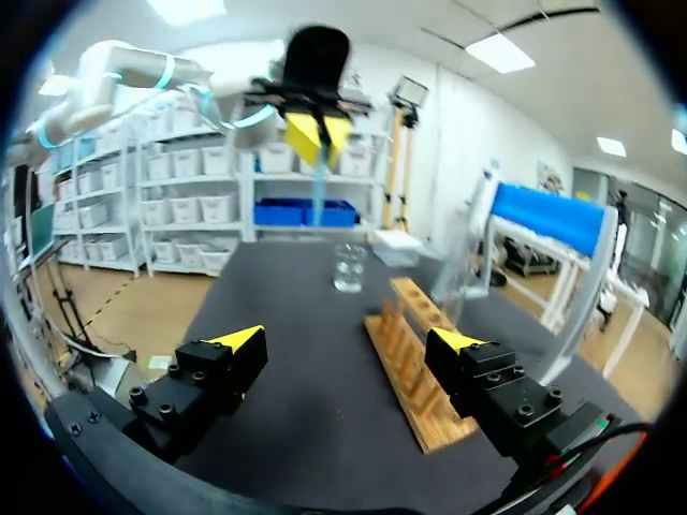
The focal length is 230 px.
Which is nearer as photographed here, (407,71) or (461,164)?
(407,71)

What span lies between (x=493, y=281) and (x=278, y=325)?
1726 mm

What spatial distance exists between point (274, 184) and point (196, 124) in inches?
40.88

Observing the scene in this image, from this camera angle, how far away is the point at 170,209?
1.62m

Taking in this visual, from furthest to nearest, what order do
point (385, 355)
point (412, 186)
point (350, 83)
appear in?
point (412, 186) > point (350, 83) > point (385, 355)

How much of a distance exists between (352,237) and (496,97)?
310.8 cm

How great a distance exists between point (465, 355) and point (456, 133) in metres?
3.08

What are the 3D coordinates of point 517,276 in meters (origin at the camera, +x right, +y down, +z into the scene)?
(2.414, 0.367, 2.541)

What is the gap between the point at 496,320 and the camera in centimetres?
38.3

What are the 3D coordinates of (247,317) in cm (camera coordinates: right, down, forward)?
(-17.5, 11.6, 35.6)

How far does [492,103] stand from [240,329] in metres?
3.81

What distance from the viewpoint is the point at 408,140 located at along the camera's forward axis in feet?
6.28

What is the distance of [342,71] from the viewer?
0.600ft

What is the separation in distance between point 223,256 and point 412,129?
2.03m

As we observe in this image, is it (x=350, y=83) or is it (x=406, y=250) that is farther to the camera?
(x=350, y=83)

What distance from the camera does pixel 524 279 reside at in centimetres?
243.0

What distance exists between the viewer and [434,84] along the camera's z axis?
2098mm

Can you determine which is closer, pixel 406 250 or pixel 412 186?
pixel 406 250

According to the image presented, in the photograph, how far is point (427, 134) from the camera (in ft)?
7.57

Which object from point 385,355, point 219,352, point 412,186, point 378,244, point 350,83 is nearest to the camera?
point 219,352

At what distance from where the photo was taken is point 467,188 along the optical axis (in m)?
2.65

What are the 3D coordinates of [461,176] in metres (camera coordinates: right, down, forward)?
(1.469, -0.962, 2.574)

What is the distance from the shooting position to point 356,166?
1.74m
